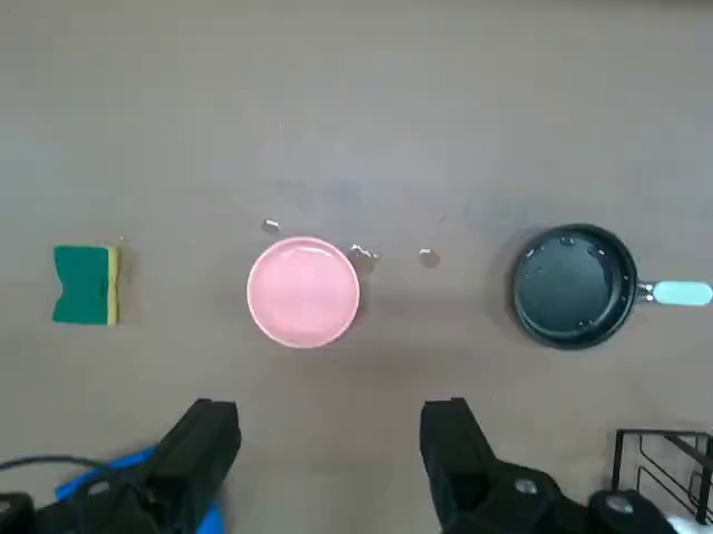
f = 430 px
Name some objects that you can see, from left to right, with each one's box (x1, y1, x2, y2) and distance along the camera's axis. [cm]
1. green yellow sponge: [52, 245, 119, 325]; 54.5 cm
2. pink plate: [247, 237, 360, 348]; 55.0 cm
3. black frying pan: [514, 225, 713, 349]; 57.0 cm

